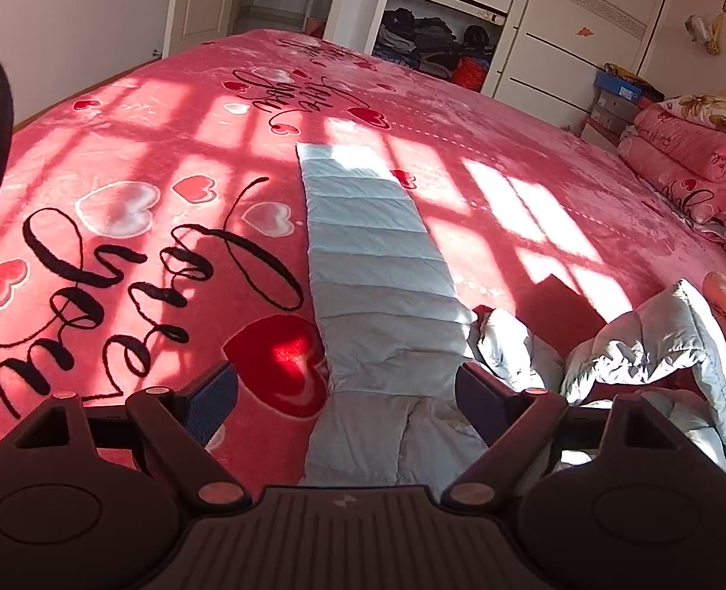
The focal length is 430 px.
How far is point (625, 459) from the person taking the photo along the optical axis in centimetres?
6.5

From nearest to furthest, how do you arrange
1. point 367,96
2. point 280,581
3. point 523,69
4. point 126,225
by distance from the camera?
point 280,581
point 126,225
point 367,96
point 523,69

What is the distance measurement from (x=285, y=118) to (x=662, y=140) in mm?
1266

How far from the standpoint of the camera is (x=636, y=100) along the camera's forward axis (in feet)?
5.568

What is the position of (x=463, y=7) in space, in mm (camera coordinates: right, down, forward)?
(554, -1524, 1902)

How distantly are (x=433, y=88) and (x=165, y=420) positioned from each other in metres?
1.089

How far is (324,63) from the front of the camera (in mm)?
869

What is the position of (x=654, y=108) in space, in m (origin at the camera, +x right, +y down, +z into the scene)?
(1.066, -0.654, 1.198)

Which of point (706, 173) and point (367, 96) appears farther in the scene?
point (706, 173)

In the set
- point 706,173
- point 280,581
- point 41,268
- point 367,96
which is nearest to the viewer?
point 280,581

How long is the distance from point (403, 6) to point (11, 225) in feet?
8.027

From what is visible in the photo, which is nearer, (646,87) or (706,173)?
(706,173)

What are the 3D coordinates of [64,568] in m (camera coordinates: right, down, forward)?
(-0.039, 0.038, 0.039)

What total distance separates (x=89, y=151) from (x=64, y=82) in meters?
1.610

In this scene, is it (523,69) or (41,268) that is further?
(523,69)

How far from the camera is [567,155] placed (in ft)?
3.100

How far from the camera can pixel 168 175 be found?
0.353 metres

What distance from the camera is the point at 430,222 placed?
427 millimetres

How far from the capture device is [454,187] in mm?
515

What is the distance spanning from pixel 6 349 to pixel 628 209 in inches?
37.84

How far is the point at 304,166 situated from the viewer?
0.427m

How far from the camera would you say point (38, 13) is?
0.988 m

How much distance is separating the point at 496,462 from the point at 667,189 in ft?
4.425
